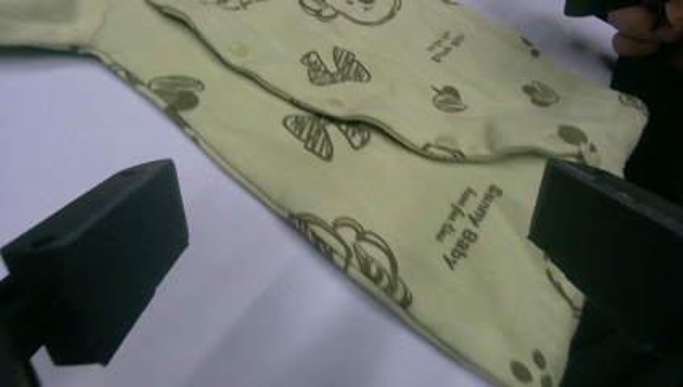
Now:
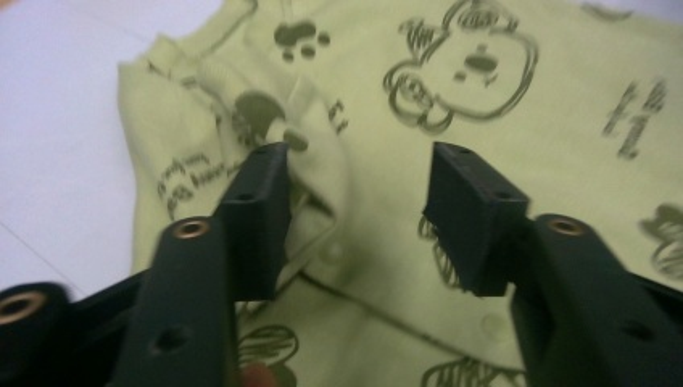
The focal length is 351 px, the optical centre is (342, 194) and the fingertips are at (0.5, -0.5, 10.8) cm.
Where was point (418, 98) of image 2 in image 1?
[318, 2]
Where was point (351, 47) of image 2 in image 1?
out of view
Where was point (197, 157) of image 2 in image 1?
out of view
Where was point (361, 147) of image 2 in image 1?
[272, 15]
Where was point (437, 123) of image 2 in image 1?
[327, 15]
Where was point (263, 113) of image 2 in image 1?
out of view
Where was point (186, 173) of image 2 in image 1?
out of view
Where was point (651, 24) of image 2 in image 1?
[466, 12]
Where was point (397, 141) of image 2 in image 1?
[299, 18]
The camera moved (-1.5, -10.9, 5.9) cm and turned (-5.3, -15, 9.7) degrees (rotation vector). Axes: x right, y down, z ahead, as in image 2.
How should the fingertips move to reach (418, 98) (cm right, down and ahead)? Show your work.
In image 1: (318, 2)
Lens distortion: small
Corrected for the turn = (318, 2) rotated by (5.3, 15, -9.7) degrees = (374, -44)
Disparity in y = -44 - 98 = -142 px
Pixels from centre = -44 - 194 = -238 px
Depth = (focal length * move down - pixels from centre * move ahead) / disparity = (351 * (-10.9) - (-238) * 5.9) / (-142) = (-3825.9 - (-1404.2)) / (-142) = -2421.7 / (-142) = 17.1 cm
Right of the camera = (x - centre x) * depth / focal length = (418 - 342) * 17.1 / 351 = 3.7 cm
Down from the camera = (y - centre y) * depth / focal length = (98 - 194) * 17.1 / 351 = -4.7 cm
From the fingertips = (right, down, depth) - fingertips = (3.7, -4.7, 17.1) - (0.5, -0.5, 10.8) = (3.2, -4.2, 6.3) cm
Is that point where the fingertips would close? no
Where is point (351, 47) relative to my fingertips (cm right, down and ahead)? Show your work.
In image 1: out of view, so can't triangulate
Estimated depth ~ 18.8 cm
Right of the camera = (x - centre x) * depth / focal length = (351 - 342) * 18.8 / 351 = 0.5 cm
Down from the camera = (y - centre y) * depth / focal length = (47 - 194) * 18.8 / 351 = -7.9 cm
From the fingertips = (right, down, depth) - fingertips = (0.5, -7.9, 18.8) - (0.5, -0.5, 10.8) = (0.0, -7.4, 8.0) cm
Is that point where the fingertips would close? no
